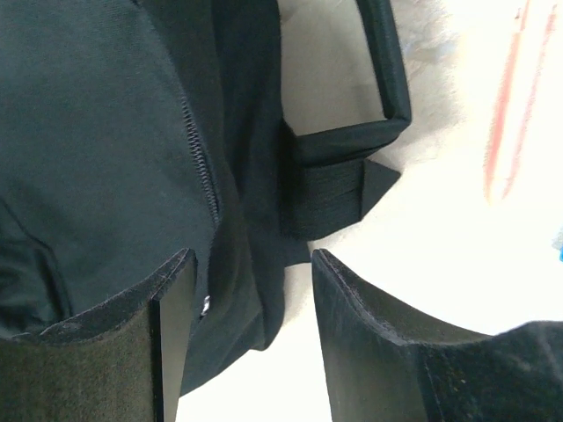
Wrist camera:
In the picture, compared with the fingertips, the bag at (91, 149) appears higher.
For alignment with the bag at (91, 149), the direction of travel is left.
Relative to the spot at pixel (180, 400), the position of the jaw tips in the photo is higher.
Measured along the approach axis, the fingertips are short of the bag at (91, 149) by 0.078 m.
